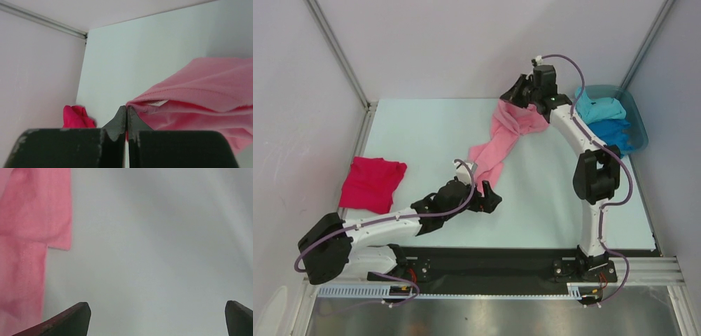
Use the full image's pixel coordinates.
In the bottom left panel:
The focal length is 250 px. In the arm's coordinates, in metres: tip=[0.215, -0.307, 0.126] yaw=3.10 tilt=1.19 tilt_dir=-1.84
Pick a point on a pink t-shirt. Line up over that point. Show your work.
Pink t-shirt: pixel (17, 220)
Spot straight below the gripper: (100, 316)
Error right in the image ≈ -0.083 m
Error up in the image ≈ 0.083 m
Image right, in the arm's axes = (cos(yaw), sin(yaw)) = (cos(3.10), sin(3.10)) = (-0.999, 0.042)
Image up, in the arm's axes = (-sin(yaw), cos(yaw)) = (-0.042, -0.999)
Move = error right · image right + error up · image up = -0.083 · (-0.999, 0.042) + 0.083 · (-0.042, -0.999) = (0.079, -0.086) m
Goal = tip + move = (0.215, -0.307) + (0.079, -0.086) = (0.294, -0.393) m
Length of the move = √(0.079² + (-0.086)²) = 0.117 m
Lined up already (within 0.02 m)? 0.117 ≥ 0.02, so no
